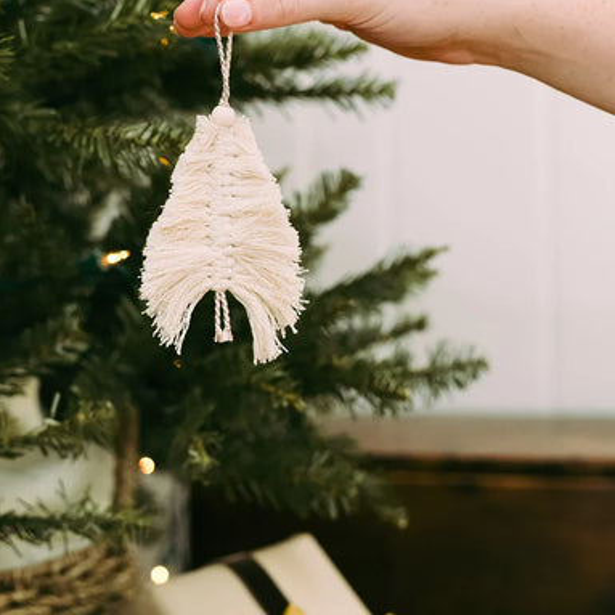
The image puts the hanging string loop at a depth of 685 millimetres.
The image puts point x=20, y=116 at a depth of 633 millimetres.
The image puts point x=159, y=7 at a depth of 652 millimetres.
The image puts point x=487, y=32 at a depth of 641 millimetres.
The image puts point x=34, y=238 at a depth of 680 millimetres.
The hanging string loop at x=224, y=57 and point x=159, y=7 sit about 48 millimetres from each other.
